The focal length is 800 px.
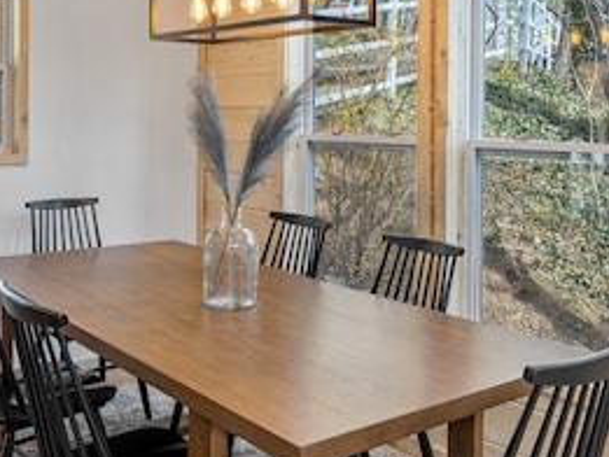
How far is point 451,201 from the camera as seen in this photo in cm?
322

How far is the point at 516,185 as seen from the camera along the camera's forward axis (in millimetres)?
3096

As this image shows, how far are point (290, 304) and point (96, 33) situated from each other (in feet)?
7.63

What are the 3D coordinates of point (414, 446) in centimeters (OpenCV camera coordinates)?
(44, 88, 346)

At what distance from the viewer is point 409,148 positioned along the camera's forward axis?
3.48 m

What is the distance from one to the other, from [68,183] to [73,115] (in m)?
0.36

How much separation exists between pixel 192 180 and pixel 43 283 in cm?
202

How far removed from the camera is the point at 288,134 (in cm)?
233

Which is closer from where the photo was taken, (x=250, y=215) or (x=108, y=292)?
(x=108, y=292)

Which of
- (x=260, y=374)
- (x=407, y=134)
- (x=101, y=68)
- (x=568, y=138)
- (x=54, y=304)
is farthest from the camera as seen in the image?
(x=101, y=68)

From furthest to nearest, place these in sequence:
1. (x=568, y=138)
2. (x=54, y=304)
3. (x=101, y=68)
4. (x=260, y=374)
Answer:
(x=101, y=68), (x=568, y=138), (x=54, y=304), (x=260, y=374)

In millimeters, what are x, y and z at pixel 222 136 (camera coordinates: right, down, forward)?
(-254, -286, 2426)

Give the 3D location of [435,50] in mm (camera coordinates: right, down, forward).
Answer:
(520, -721, 3191)

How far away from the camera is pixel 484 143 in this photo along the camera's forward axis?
10.4 ft

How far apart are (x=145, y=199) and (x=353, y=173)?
1.30 meters

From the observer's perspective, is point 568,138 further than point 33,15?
No

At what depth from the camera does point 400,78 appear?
3.48 meters

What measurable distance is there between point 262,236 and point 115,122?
3.36 feet

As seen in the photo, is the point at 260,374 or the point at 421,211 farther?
the point at 421,211

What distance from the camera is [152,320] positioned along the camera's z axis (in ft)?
7.37

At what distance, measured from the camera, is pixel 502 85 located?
313 cm

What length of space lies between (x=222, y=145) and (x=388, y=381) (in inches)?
36.5

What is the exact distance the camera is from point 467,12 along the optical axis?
316cm
